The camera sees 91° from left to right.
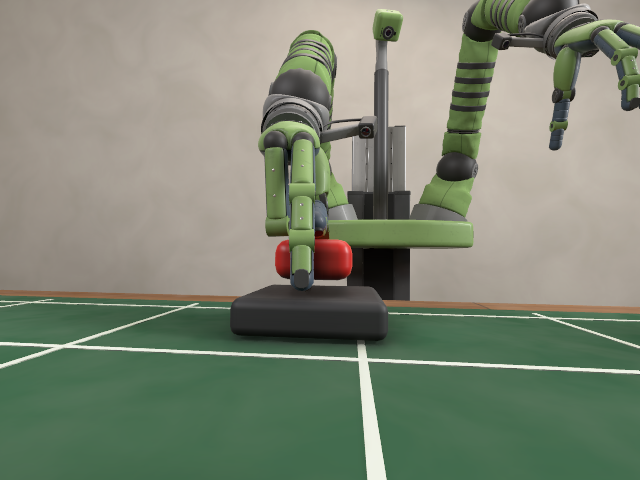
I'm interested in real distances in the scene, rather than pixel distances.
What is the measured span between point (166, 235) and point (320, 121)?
81.96 inches

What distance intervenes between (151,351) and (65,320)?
0.117 m

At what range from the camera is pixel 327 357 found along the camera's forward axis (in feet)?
0.482

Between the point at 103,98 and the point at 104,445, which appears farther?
the point at 103,98

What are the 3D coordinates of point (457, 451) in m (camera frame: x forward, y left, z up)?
(0.079, -0.034, -0.053)

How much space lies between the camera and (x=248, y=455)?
7.6cm

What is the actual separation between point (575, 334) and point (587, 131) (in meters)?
2.350

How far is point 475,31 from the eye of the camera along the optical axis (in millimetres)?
813

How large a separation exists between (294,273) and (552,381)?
4.82 inches

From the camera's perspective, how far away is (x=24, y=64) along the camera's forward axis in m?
2.297

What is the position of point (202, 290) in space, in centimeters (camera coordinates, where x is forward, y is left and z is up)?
(209.0, 77.8, -33.4)

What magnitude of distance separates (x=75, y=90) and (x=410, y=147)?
93.57 inches

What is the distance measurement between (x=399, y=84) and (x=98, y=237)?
7.442ft

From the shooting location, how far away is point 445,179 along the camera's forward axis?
101.0cm

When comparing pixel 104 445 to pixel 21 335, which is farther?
pixel 21 335

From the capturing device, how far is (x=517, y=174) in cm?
193.1

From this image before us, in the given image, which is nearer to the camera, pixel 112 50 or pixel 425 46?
pixel 425 46

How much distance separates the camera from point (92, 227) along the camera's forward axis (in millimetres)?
2187

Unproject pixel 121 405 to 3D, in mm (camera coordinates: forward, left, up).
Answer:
(100, 63, -52)

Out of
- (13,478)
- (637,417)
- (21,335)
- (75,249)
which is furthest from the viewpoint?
(75,249)

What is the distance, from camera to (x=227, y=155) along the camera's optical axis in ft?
6.942

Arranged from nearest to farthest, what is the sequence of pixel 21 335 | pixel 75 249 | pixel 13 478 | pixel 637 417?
pixel 13 478 → pixel 637 417 → pixel 21 335 → pixel 75 249

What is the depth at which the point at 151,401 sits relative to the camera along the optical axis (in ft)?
0.337
